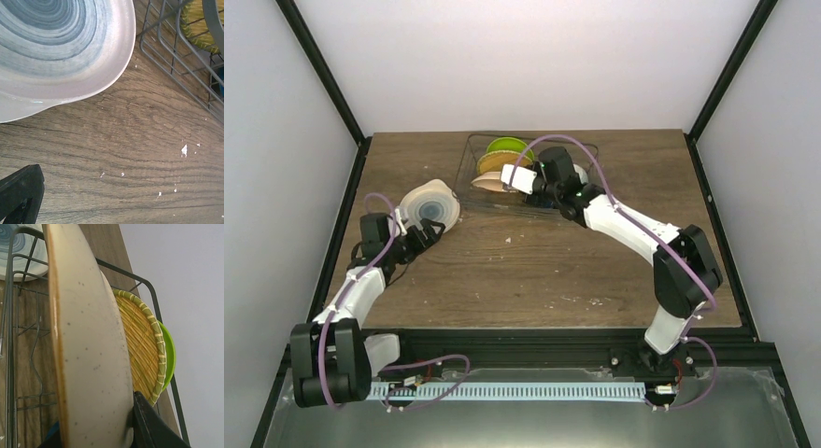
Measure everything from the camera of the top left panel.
Measured from the camera, the white spiral dish @ (35, 40) is 6.1 inches away.
On the wrist cam picture, the white spiral dish @ (35, 40) is away from where the fingers aim, vertically, by 2.0 inches up.
The sideways correction needed to align the end effector with the white spiral dish @ (35, 40) is 3.1 inches to the left.
